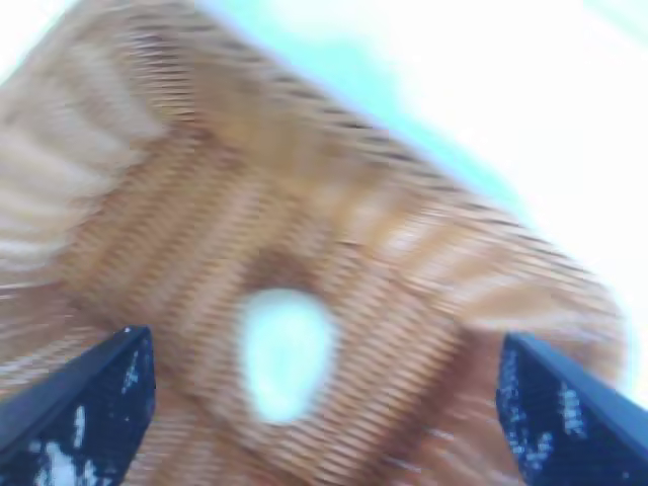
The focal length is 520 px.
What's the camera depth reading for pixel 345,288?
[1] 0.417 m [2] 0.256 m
2
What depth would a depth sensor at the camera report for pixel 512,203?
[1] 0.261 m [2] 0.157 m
1
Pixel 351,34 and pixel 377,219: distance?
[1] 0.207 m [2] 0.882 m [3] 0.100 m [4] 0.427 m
3
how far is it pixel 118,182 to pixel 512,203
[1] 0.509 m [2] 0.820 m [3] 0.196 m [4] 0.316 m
3
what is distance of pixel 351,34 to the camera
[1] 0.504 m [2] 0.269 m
2
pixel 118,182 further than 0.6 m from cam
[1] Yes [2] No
2
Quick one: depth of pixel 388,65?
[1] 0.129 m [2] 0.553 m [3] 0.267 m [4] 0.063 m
3
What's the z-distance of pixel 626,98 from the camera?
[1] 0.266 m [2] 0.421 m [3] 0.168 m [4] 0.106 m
1
